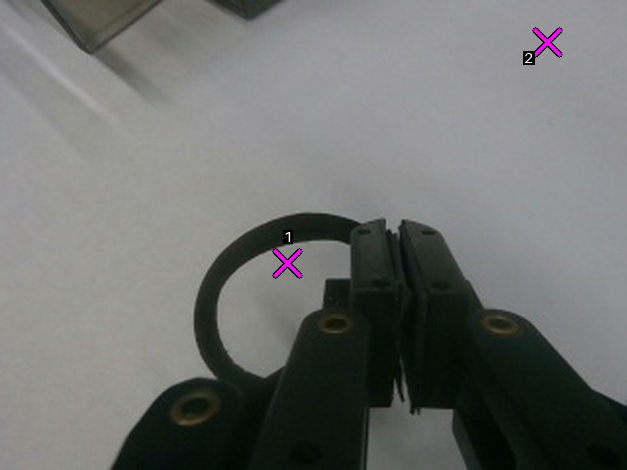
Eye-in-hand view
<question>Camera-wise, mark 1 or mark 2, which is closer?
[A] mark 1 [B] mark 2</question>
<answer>[A] mark 1</answer>
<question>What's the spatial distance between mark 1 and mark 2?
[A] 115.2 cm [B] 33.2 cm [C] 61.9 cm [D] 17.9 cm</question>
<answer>[D] 17.9 cm</answer>
